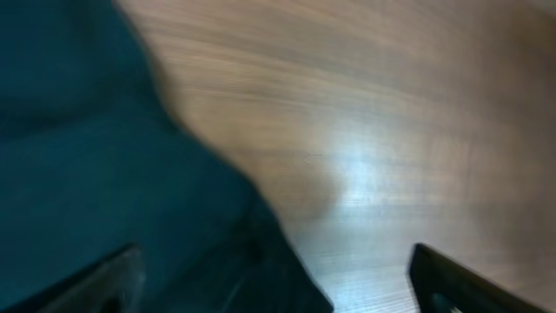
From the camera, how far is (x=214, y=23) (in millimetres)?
259

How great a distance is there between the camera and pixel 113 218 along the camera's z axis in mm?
221

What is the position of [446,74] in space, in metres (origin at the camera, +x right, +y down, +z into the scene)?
(0.251, -0.124, 0.420)

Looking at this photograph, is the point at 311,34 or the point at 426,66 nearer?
the point at 311,34

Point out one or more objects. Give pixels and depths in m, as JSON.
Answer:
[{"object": "dark cloth", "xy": [105, 175], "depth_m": 0.219}]

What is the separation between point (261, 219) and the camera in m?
0.28

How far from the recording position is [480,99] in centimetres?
46.5

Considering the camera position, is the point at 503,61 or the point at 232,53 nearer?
the point at 232,53

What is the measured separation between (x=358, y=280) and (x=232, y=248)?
6.66 inches

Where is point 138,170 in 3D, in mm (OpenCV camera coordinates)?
(-114, 11, 230)

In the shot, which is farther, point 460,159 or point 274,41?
point 460,159

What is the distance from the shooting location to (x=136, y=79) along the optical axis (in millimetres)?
229

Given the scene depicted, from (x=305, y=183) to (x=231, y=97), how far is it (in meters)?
0.12

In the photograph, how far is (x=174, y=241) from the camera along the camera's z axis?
0.24 metres

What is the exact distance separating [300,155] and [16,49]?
242 mm

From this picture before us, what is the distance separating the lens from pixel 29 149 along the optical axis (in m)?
0.20

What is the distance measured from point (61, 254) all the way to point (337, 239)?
25.7 cm

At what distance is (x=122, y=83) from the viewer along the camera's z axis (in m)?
0.22
